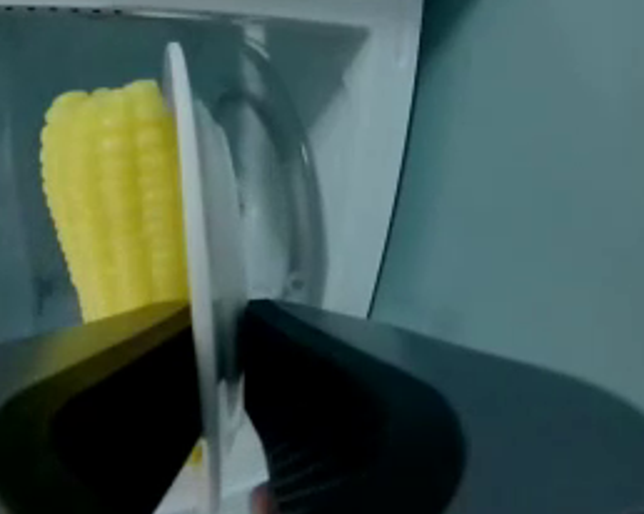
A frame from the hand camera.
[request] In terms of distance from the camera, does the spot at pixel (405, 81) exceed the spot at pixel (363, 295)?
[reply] no
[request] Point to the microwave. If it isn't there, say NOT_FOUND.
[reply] NOT_FOUND
